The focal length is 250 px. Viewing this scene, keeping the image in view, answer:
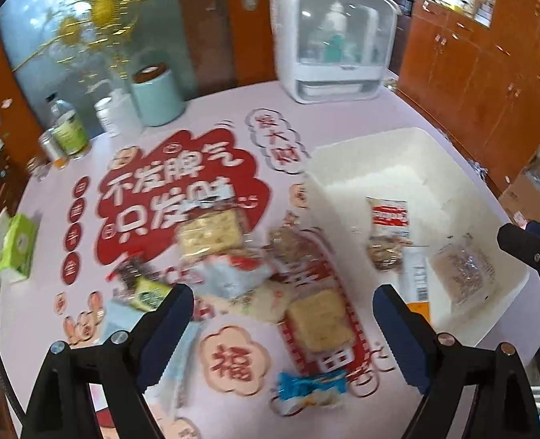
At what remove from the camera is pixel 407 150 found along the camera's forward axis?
1.238 feet

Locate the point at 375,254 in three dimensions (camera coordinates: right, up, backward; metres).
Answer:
(0.144, -0.048, -0.314)

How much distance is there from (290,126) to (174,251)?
13.03 inches

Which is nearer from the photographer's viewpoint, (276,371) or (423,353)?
(423,353)

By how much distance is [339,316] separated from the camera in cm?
25.5

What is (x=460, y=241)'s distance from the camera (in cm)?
27.5

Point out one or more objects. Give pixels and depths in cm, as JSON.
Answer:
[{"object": "blue wrapper", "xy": [310, 388], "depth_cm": 21.6}, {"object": "red printed mat", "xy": [186, 197], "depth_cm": 38.9}, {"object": "cracker pack", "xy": [210, 231], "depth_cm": 32.0}, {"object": "white-and-red bag", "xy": [234, 274], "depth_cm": 23.8}, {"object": "square biscuit pack", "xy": [320, 320], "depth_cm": 25.2}]

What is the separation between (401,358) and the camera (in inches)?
2.80

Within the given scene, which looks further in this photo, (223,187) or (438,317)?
(223,187)

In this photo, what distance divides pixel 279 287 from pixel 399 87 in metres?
2.28

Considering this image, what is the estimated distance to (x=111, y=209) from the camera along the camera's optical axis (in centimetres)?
38.5

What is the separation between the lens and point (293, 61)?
42.9 centimetres

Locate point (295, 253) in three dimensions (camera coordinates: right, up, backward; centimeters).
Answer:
(3.1, -4.2, -30.1)

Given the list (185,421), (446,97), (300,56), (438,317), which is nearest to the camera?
(185,421)

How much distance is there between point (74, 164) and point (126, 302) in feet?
1.43

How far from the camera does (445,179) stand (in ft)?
1.08

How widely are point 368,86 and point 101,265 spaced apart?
0.68 meters

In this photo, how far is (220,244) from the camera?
0.31 m
